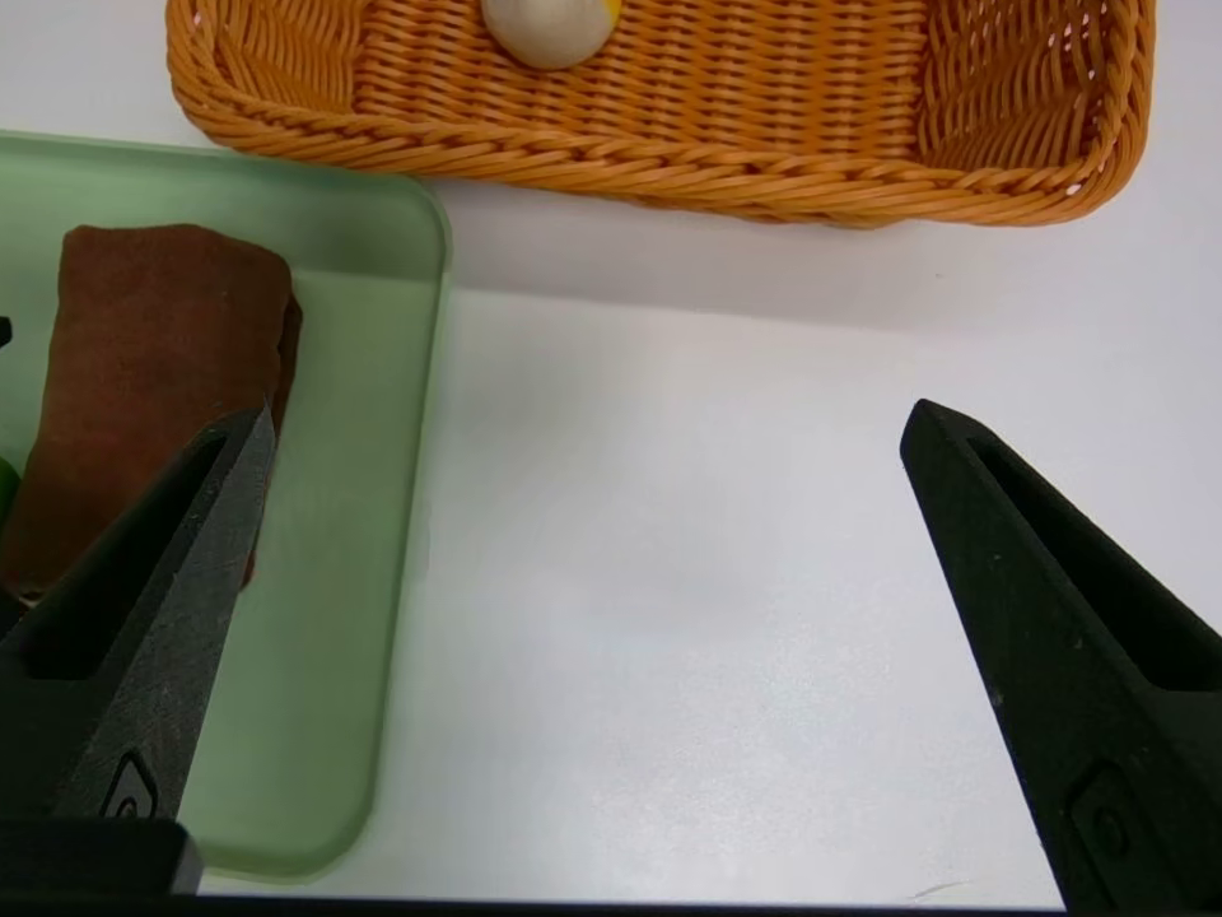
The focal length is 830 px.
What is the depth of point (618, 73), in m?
0.328
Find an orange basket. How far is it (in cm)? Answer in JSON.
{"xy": [861, 112], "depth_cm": 32.3}
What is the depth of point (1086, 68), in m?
0.251
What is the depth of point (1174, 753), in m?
0.063
